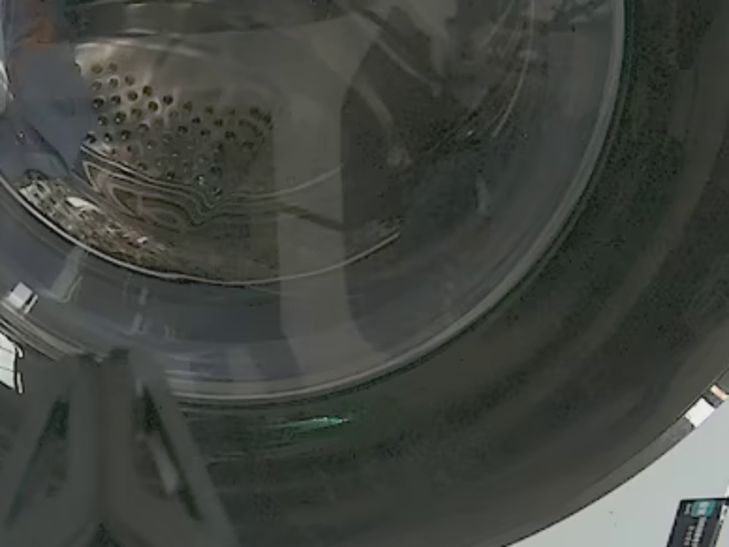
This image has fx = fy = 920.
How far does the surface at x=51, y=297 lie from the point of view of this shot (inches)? 15.5 in.
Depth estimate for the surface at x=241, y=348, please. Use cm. 40.8 cm.
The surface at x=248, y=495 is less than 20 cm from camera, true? No.
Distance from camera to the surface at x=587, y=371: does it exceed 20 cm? Yes.
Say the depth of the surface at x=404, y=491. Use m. 0.407 m.
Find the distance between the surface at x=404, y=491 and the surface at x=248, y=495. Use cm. 6.5 cm.
